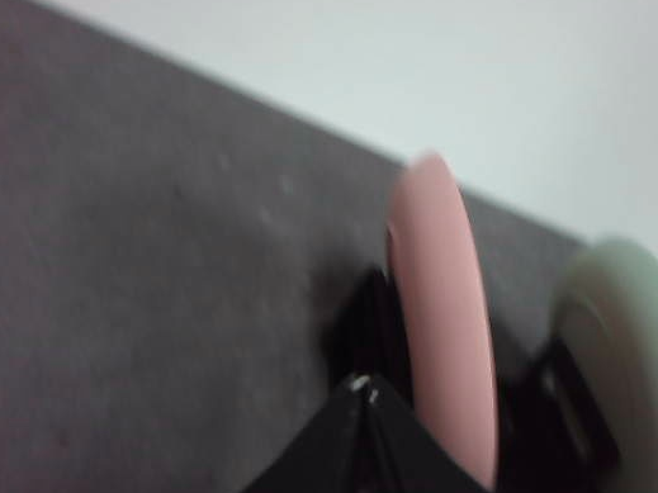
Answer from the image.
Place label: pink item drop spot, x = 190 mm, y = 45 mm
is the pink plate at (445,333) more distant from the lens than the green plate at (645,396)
no
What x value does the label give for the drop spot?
190 mm
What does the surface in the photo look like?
It is a dark grey, flat surface with a pale area beyond its far edge.
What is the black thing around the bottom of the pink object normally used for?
Holding things upright
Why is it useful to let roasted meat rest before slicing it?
Resting helps the meat keep more of its juices when it is cut.
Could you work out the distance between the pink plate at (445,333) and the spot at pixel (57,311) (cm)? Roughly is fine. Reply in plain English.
23 cm or so.
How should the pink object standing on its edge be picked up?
Grip it gently by its exposed rim and lift it straight up so it clears the black holder.
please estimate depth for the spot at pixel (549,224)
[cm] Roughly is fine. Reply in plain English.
85 cm from the camera.
